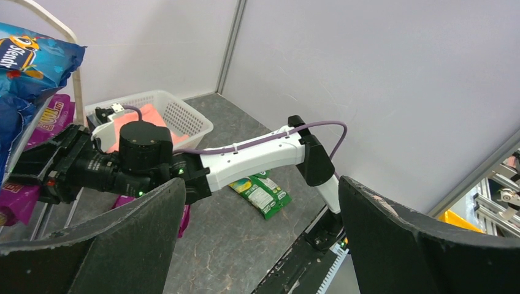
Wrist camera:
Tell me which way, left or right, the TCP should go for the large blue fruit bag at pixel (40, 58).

left

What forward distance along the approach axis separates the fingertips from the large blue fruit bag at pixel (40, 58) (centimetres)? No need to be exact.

25cm

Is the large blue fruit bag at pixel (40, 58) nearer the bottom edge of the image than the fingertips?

no

